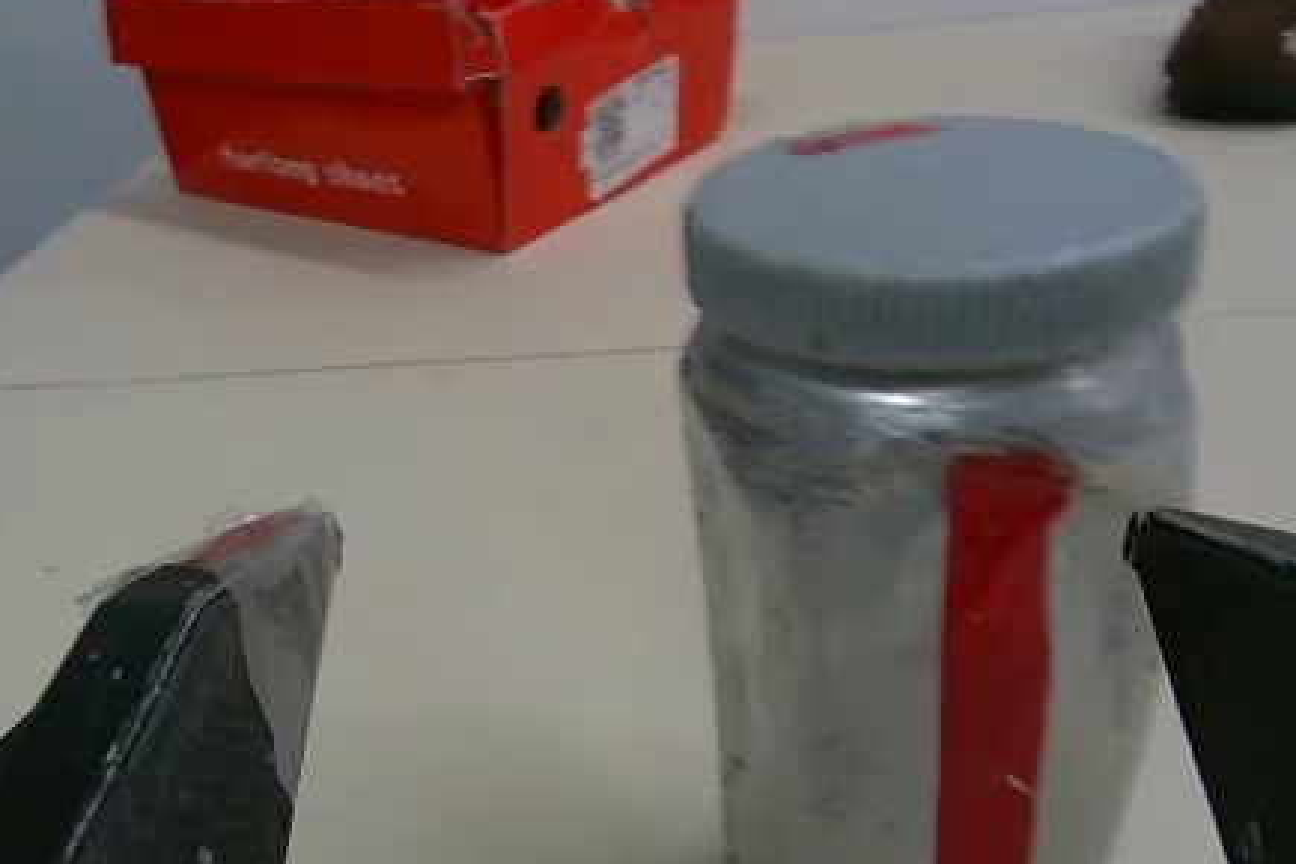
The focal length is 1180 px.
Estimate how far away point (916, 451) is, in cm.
10.3
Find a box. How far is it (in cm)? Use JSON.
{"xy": [460, 84], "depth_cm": 39.1}
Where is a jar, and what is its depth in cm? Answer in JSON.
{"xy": [936, 382], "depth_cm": 10.3}
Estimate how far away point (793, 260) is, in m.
0.105
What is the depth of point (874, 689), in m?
0.115
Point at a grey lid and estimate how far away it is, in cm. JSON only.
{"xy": [936, 242], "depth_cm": 10.4}
